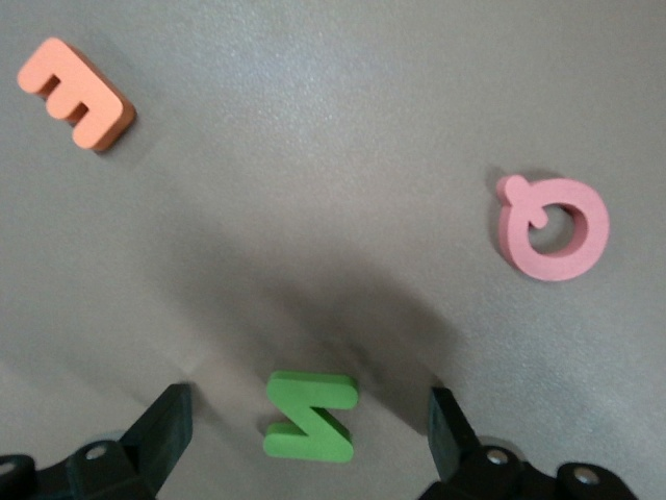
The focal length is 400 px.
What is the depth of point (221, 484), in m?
0.15
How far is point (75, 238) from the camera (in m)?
0.14
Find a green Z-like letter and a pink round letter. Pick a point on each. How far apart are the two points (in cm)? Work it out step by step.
Green Z-like letter: pixel (315, 436), depth: about 14.1 cm
Pink round letter: pixel (523, 198), depth: about 12.7 cm
Gap across the image: about 10.6 cm
Depth gap = 14.1 - 12.7 = 1.4 cm
Total distance = sqrt(gap across the image^2 + depth gap^2) = sqrt(10.6^2 + 1.4^2) = 10.7 cm
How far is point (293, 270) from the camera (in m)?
0.14
